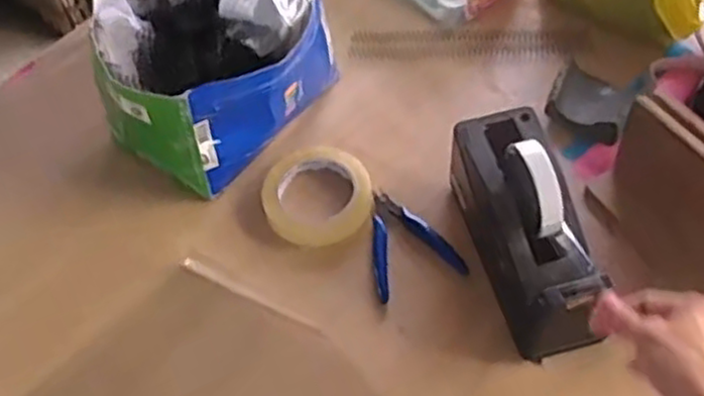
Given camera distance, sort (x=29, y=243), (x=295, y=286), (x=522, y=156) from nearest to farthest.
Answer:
(x=522, y=156) → (x=295, y=286) → (x=29, y=243)

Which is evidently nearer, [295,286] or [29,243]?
[295,286]

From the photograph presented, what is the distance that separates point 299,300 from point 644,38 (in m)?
0.500

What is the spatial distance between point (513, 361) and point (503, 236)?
107 millimetres

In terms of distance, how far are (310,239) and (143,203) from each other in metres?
0.189

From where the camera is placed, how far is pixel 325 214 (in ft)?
2.432

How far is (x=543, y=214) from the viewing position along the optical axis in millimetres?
617

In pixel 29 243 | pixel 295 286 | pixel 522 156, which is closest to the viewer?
pixel 522 156

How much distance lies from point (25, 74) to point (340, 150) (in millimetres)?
405

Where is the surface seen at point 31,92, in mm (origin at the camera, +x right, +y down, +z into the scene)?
(-374, -123, 862)

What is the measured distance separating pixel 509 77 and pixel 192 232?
0.392 metres

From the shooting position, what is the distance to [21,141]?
829 mm

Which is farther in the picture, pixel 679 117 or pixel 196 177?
pixel 196 177

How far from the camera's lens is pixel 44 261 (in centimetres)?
75.8

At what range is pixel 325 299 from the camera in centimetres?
69.0

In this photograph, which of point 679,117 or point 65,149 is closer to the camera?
point 679,117

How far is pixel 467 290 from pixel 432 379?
0.093 m

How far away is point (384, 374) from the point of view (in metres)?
0.644

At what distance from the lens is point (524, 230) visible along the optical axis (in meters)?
0.628

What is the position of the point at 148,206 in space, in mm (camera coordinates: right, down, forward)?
(-213, 9, 776)

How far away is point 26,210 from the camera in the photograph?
0.788 metres

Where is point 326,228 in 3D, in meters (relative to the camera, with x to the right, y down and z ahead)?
(-0.025, 0.030, 0.732)

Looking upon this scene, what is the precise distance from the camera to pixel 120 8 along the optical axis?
0.752 m
